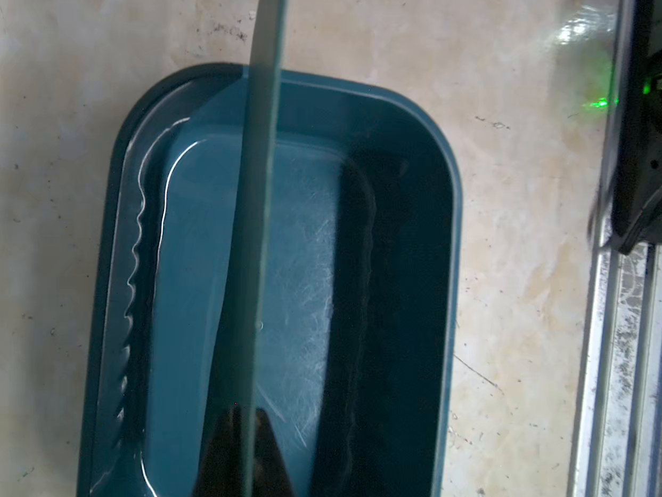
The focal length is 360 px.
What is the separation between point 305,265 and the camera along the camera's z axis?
23.1cm

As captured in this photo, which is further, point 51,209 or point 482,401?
point 482,401

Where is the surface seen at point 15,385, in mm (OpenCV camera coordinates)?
(-181, 76, 176)

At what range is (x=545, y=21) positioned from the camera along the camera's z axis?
28.8 centimetres

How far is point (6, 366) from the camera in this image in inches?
6.84

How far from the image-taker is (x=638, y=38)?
312mm

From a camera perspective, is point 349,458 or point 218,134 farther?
point 349,458

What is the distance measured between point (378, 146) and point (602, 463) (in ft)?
0.89

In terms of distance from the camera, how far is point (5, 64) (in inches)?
6.51

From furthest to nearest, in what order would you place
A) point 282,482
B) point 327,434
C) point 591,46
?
1. point 591,46
2. point 327,434
3. point 282,482

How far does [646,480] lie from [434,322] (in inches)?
9.63

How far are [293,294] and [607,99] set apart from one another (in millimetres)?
269

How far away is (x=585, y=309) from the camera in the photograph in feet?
1.01

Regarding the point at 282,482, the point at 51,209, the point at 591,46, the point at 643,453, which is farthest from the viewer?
the point at 643,453

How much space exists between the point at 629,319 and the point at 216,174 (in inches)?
12.35

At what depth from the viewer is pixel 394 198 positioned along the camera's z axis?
232mm

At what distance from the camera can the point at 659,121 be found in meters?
0.31

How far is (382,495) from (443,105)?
231mm

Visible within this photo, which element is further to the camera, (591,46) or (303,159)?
(591,46)

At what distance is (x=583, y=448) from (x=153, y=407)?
30.3 centimetres

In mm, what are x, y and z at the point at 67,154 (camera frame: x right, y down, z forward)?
(-155, -52, 180)

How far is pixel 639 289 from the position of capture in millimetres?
323

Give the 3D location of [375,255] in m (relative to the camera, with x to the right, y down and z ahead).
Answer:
(0.026, 0.004, 0.243)
